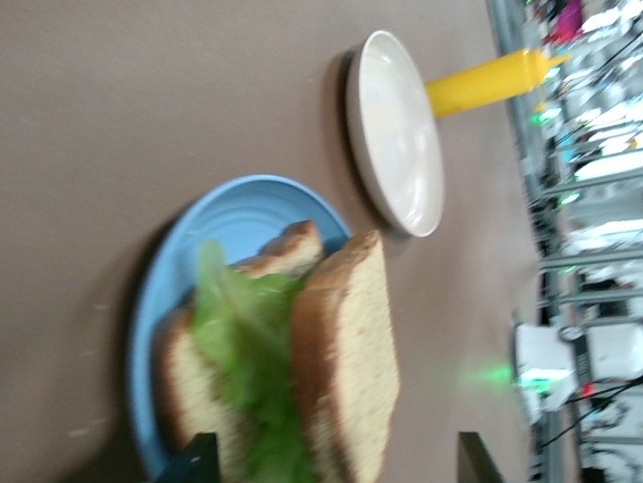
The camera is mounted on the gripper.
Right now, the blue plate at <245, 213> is 14 cm from the gripper tips.
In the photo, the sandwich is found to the left of the gripper.
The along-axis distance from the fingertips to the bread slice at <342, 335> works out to 4 cm.
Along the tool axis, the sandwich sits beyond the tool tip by 5 cm.
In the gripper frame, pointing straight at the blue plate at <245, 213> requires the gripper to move up.
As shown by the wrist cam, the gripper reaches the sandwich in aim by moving up.
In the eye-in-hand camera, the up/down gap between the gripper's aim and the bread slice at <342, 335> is 3 cm up.
